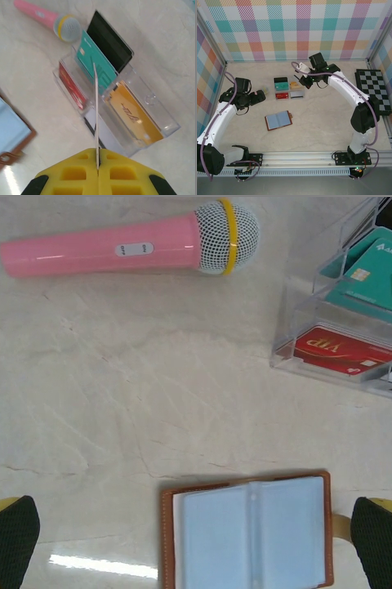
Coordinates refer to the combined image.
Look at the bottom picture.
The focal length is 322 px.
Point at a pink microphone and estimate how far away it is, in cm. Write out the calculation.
Position in the image: (131, 250)
Endpoints: (20, 276), (258, 229)
Size in pixels = √((258 - 20)² + (276 - 229)²) = 243 px
Actual size ≈ 16.9 cm
Distance from the camera = focal length × actual size / size in pixels = 322 × 16.9 / 243 = 22.4 cm
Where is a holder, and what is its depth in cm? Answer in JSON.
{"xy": [250, 531], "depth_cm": 26.2}
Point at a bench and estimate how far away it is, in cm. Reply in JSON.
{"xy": [99, 400], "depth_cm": 24.0}
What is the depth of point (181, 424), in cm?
25.7
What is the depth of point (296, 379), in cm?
28.6
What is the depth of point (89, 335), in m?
0.24
